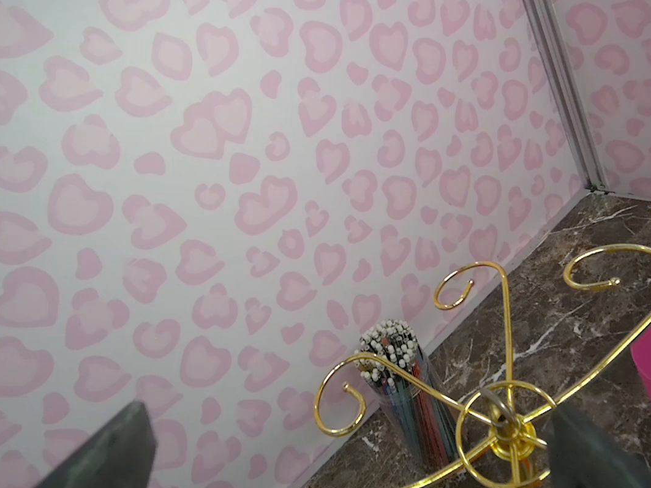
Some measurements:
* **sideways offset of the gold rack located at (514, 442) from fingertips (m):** 0.090 to the right
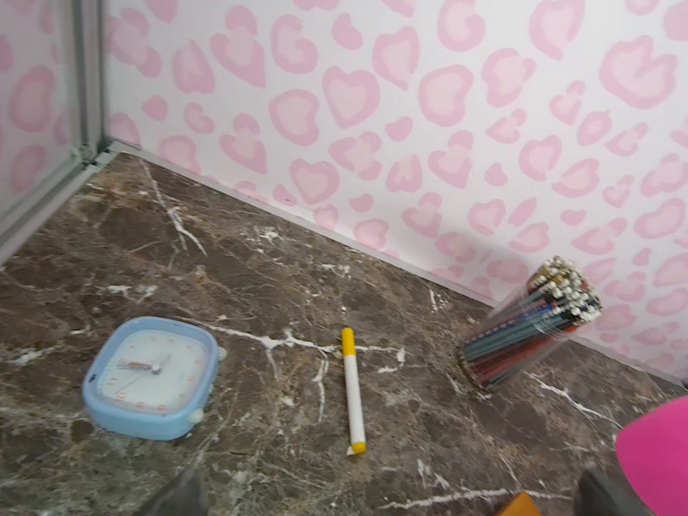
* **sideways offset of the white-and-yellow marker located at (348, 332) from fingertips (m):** 0.041 to the left
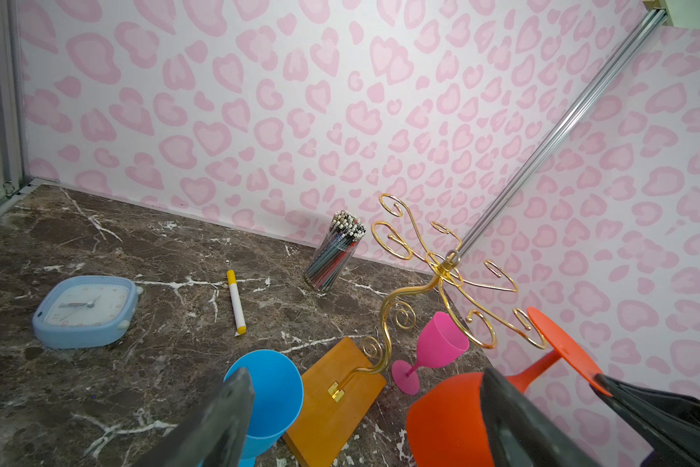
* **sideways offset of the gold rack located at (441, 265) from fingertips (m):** 0.102 to the right
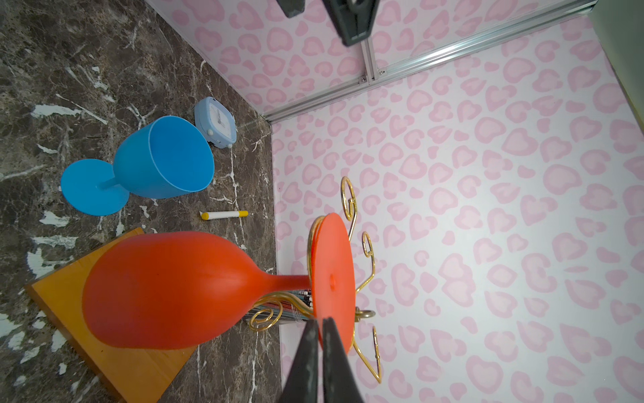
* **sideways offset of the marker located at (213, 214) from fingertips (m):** 0.223 to the left
